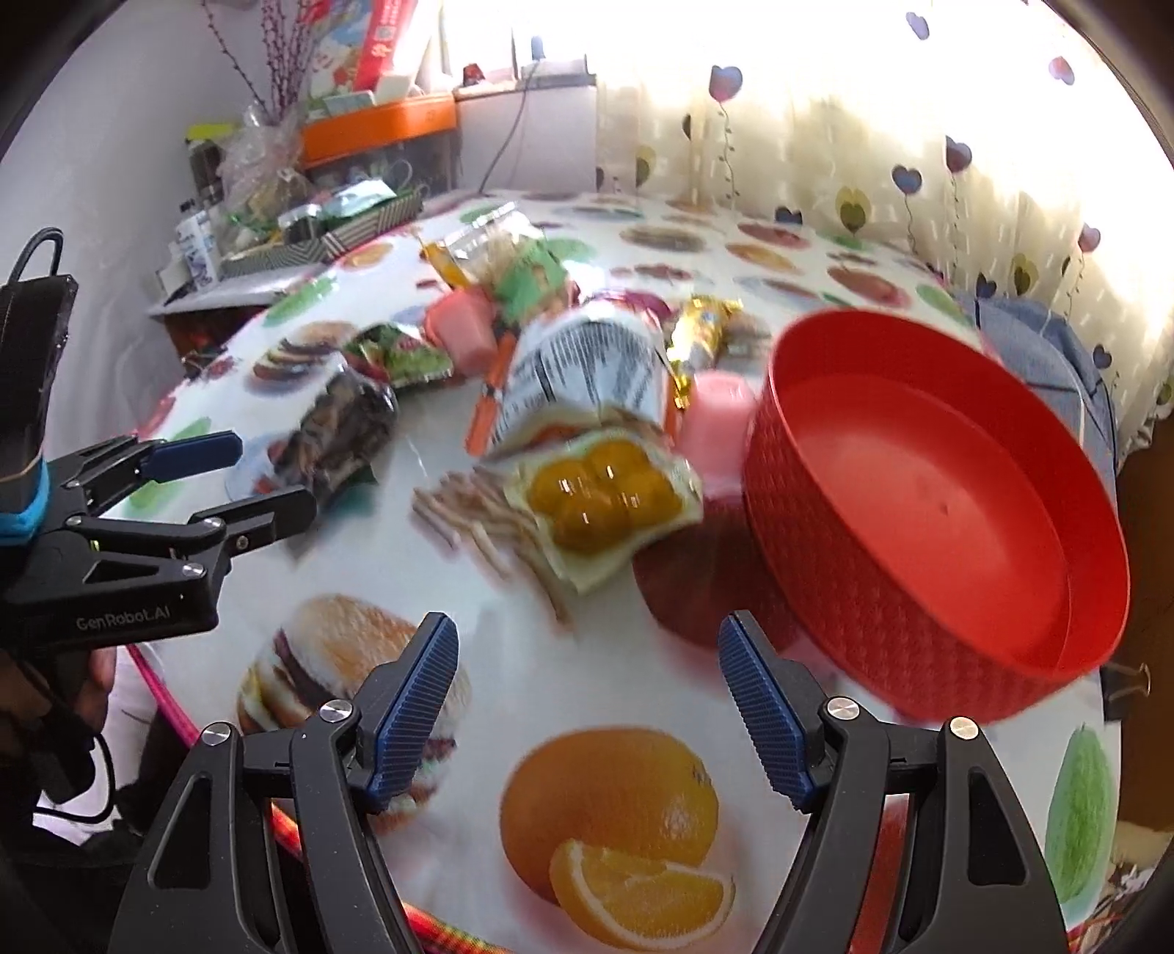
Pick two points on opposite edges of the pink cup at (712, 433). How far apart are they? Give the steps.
Real size ~ 2.8 cm
Edges: (680, 427), (746, 440)
Apparent size = sqrt((746 - 680)**2 + (440 - 427)**2) = 67 px
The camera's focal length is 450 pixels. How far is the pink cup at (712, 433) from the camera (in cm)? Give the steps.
Distance = focal length * real size / apparent size = 450 * 2.8 / 67 = 18.8 cm
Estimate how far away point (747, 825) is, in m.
0.104
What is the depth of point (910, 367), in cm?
21.8
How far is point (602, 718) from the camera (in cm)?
13.1
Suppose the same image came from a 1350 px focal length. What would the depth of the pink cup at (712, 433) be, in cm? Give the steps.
Distance = focal length * real size / apparent size = 1350 * 2.8 / 67 = 56.4 cm
